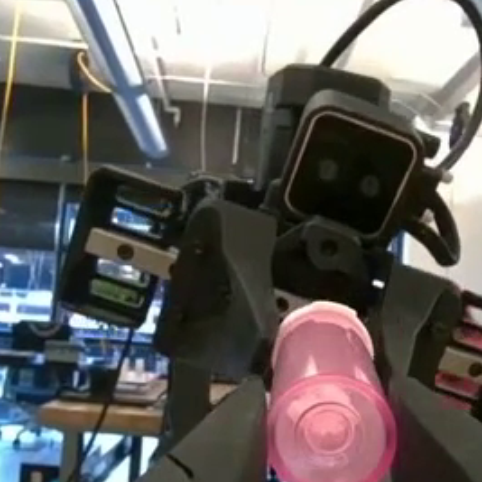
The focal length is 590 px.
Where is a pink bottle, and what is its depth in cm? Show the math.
Location: (331, 419)
Edge pixels: (272, 403), (383, 397)
Size in the image = √((383 − 272)² + (403 − 397)²) = 111 px
Actual size ≈ 1.8 cm
Distance = focal length × actual size ÷ size in the image = 590 × 1.8 ÷ 111 = 9.6 cm
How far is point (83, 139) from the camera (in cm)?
411.0
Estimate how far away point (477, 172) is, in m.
3.800
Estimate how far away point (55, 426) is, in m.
1.777
